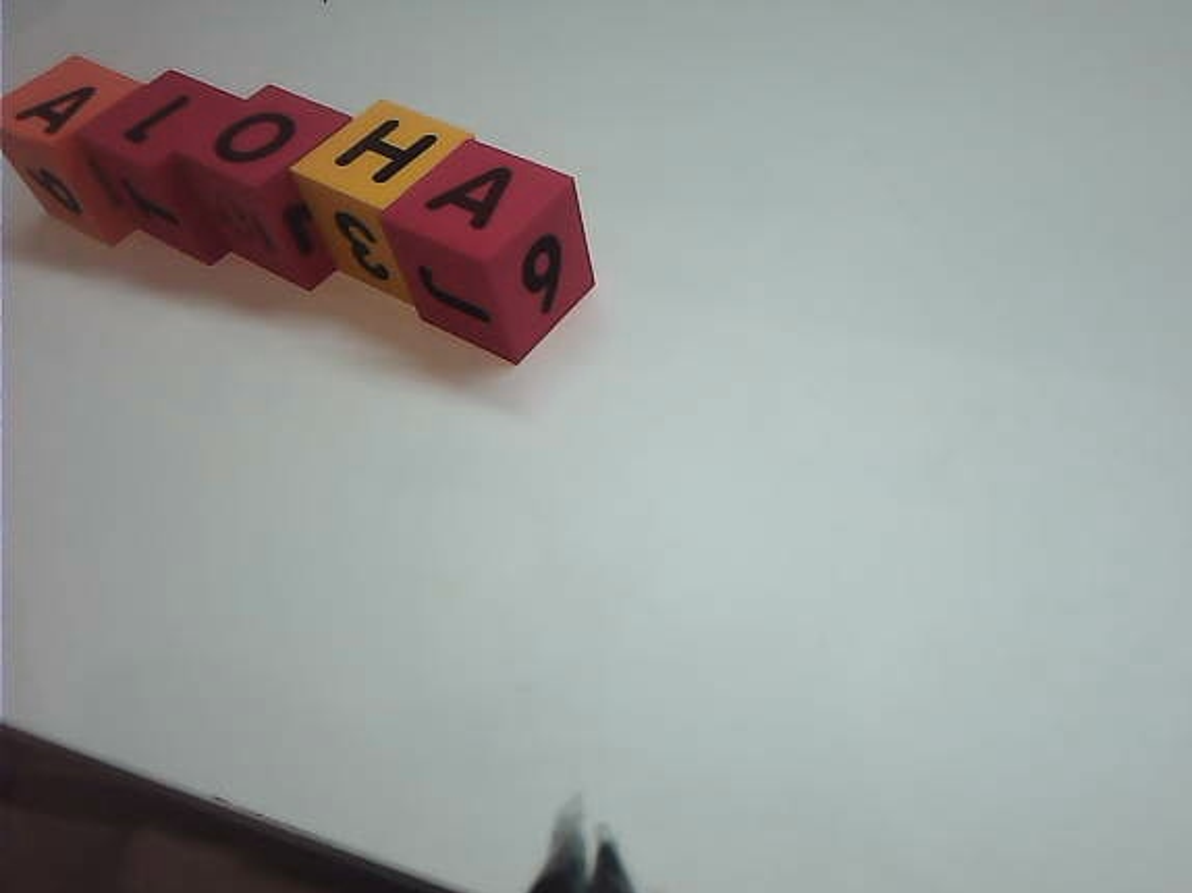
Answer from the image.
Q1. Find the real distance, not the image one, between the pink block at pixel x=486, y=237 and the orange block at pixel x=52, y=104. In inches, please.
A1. Roughly 8.6 inches.

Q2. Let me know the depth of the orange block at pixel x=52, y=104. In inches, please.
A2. I'd estimate 15.4 inches.

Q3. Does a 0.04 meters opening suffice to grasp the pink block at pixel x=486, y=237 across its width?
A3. No

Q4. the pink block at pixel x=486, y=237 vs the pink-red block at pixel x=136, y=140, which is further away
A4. The pink-red block sits farther back.

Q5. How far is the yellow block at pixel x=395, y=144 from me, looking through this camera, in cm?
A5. The camera is 35.8 centimeters from the yellow block at pixel x=395, y=144.

